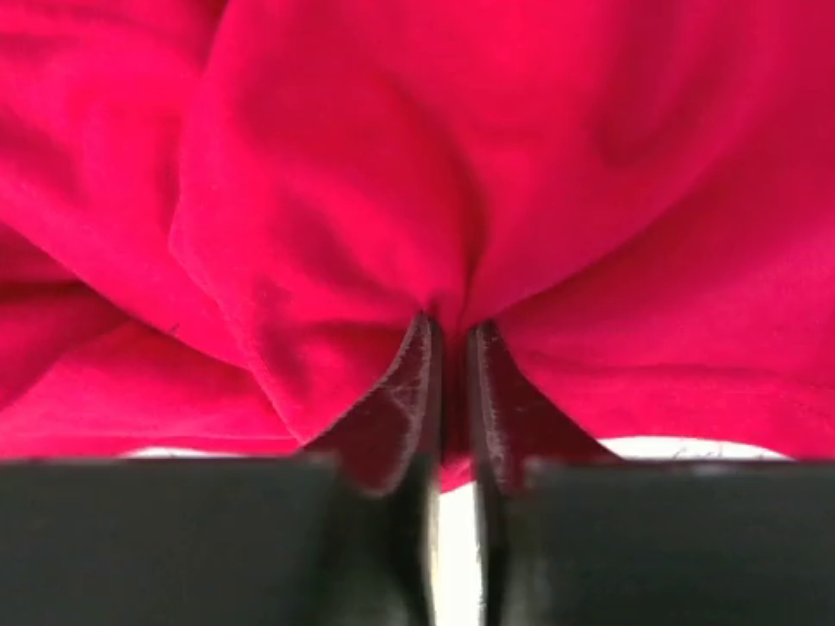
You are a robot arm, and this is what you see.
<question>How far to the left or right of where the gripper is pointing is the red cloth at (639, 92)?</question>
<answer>Approximately 37 mm right.</answer>
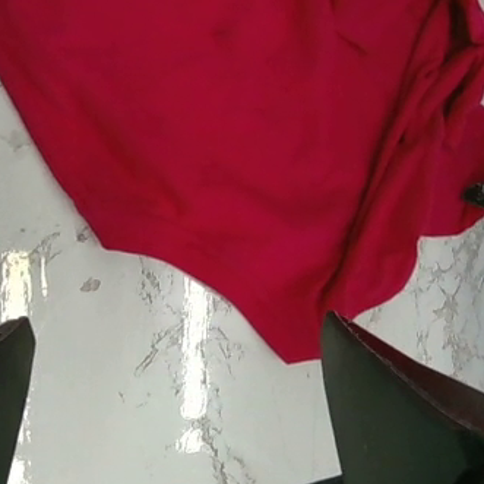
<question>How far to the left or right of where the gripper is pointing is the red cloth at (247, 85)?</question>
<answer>Approximately 41 mm right.</answer>
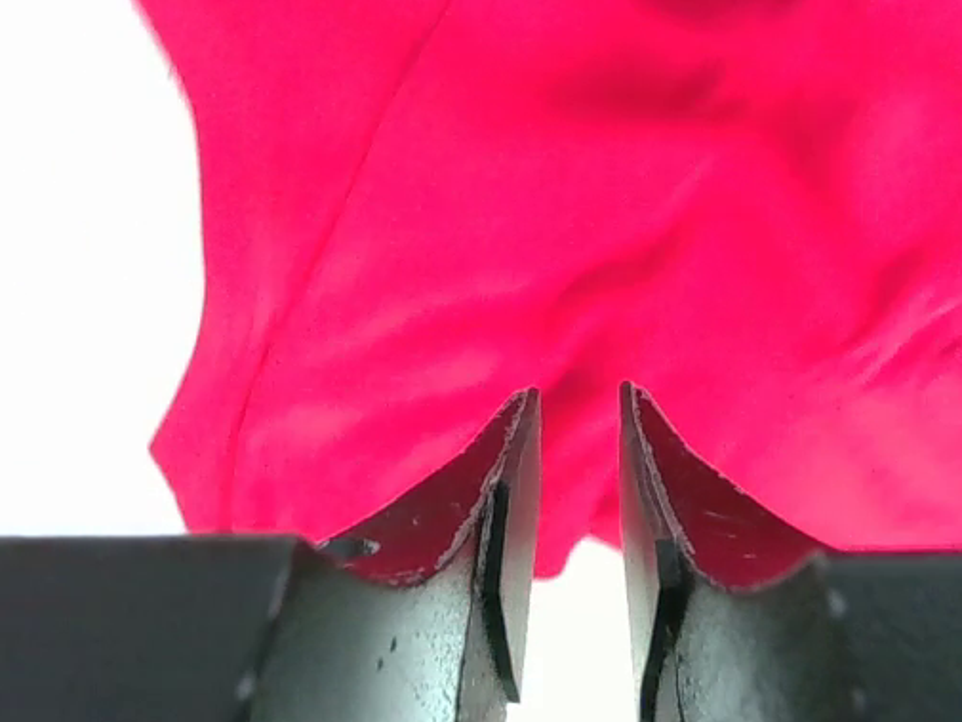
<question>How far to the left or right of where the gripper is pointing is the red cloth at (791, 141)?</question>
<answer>Approximately 61 mm right.</answer>
